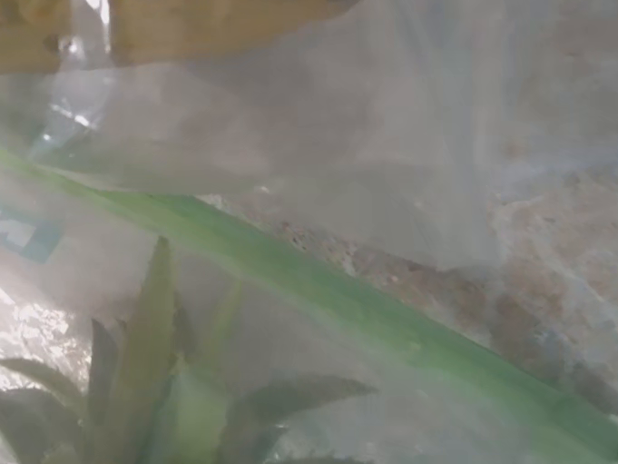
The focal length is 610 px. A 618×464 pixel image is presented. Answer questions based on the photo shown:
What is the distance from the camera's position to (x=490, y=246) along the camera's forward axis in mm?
197

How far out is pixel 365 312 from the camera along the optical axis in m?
0.198

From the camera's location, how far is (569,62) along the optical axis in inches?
7.37

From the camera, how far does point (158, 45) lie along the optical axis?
0.275 feet

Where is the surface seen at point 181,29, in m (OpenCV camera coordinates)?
(-0.018, -0.027, 0.085)

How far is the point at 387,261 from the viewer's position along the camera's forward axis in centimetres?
19.7

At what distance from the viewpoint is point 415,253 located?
0.196m

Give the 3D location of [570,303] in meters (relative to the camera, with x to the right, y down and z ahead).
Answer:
(0.065, 0.016, 0.201)

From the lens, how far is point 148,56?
8.4 cm

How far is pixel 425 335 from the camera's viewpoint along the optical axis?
200 millimetres

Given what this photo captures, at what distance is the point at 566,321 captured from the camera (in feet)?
0.663

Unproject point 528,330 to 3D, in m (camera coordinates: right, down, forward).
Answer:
(0.055, 0.024, 0.202)
